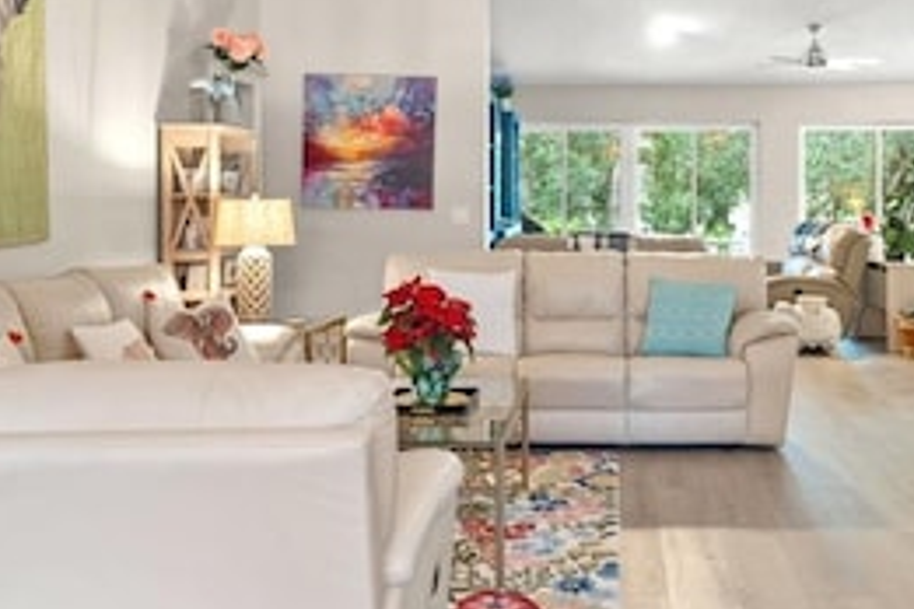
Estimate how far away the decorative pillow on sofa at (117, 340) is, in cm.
398.4
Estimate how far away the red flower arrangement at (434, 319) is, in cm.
340.2
